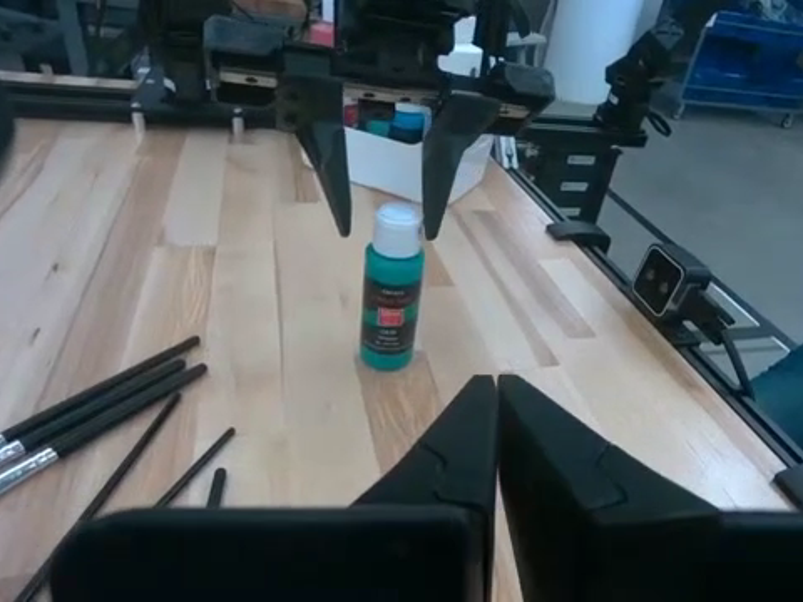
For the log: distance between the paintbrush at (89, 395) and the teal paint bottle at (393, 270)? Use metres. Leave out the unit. 0.172
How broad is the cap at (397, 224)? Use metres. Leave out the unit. 0.023
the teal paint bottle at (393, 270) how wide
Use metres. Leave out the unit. 0.032
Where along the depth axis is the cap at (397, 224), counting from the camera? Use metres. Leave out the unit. 0.285
